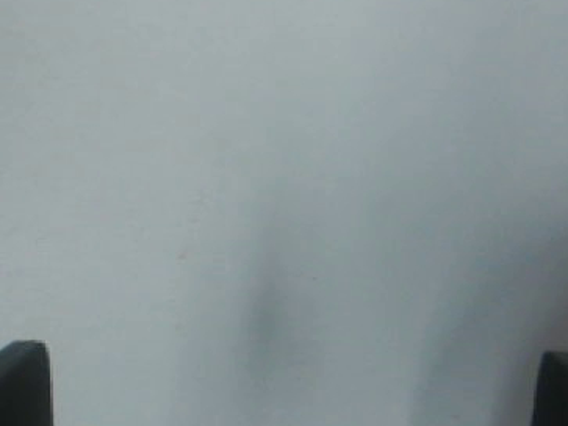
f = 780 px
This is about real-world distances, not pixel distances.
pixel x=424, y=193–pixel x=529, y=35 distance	63 millimeters
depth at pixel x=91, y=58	245 millimeters
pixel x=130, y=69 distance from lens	245 millimeters
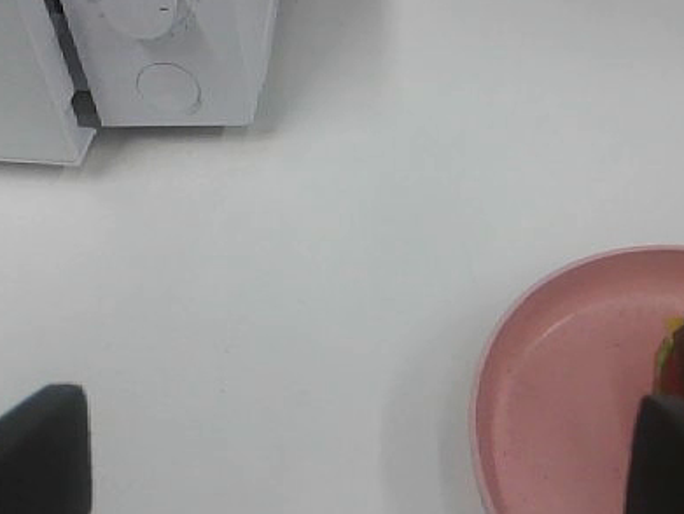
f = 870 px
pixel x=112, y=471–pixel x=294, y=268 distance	132 millimeters
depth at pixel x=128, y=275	458 millimeters
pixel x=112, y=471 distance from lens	386 millimeters
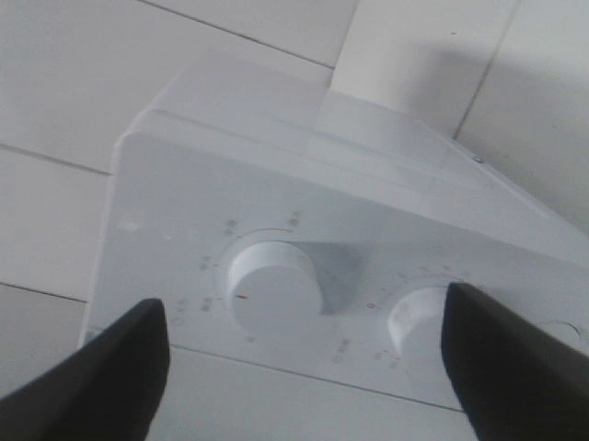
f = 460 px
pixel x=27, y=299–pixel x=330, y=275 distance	934 millimeters
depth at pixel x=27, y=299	929 millimeters
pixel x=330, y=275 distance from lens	190 millimeters
